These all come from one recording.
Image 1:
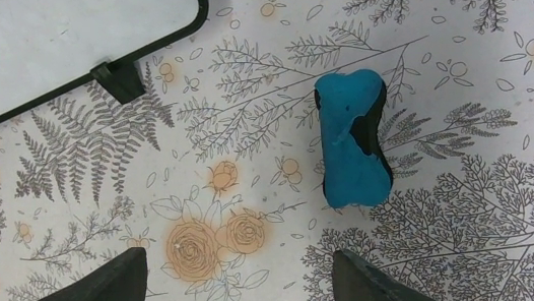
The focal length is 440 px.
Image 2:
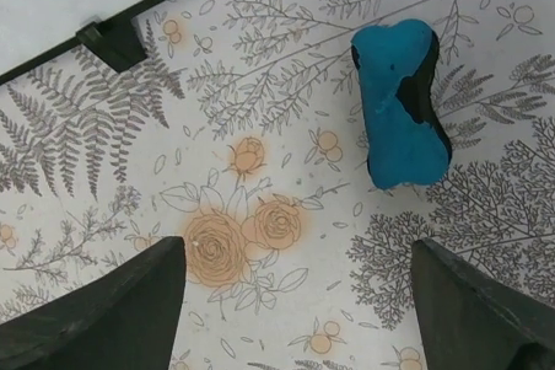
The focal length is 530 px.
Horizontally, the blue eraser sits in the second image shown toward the right.
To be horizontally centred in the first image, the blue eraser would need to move left.
